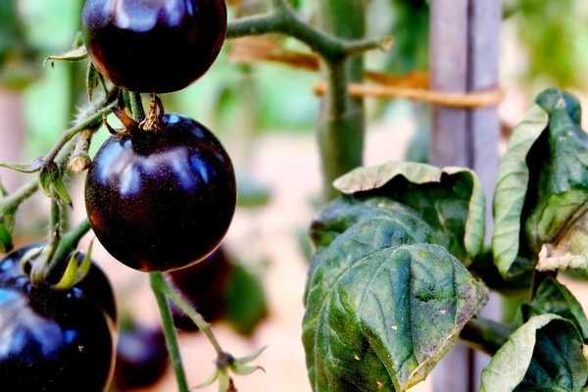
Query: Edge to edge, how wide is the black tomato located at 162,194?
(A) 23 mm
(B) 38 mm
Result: B
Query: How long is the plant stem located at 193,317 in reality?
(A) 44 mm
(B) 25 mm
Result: B
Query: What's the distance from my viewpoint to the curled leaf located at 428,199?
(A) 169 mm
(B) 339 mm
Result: B
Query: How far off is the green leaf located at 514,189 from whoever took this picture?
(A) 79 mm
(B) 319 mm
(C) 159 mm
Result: B
